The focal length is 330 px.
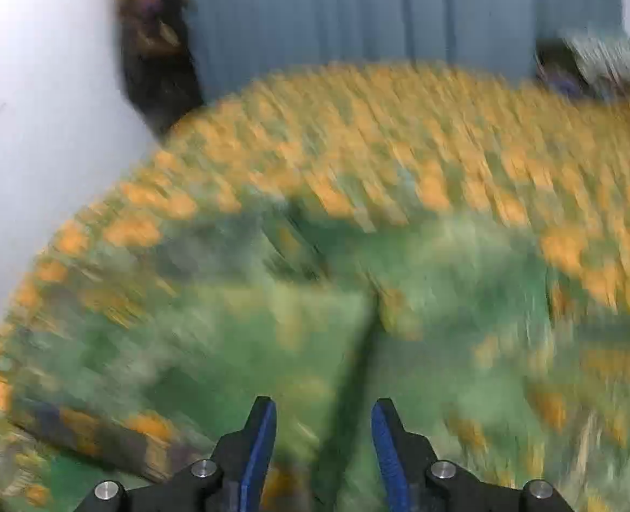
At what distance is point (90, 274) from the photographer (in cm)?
31.6

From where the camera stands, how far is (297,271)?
0.909 feet

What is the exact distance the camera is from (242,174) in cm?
52.8

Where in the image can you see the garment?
(273, 333)

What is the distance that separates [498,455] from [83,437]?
24.4cm

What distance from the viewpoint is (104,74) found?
5.245 ft

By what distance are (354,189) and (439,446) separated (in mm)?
346

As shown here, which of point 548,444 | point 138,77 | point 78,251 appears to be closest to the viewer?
point 548,444

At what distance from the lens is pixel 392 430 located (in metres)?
0.085

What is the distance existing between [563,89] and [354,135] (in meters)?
1.874

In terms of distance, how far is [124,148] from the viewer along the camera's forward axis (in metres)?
1.923

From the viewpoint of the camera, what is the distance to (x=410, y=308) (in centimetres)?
22.8

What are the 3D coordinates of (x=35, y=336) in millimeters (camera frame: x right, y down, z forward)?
(-292, 66, 248)

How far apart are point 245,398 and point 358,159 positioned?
43.1 centimetres

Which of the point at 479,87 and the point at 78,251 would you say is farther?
the point at 479,87

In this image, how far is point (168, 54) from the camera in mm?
1667

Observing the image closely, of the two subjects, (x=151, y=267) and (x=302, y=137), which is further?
(x=302, y=137)

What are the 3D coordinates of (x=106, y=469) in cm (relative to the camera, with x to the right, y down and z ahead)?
(-13.8, 12.9, 14.9)
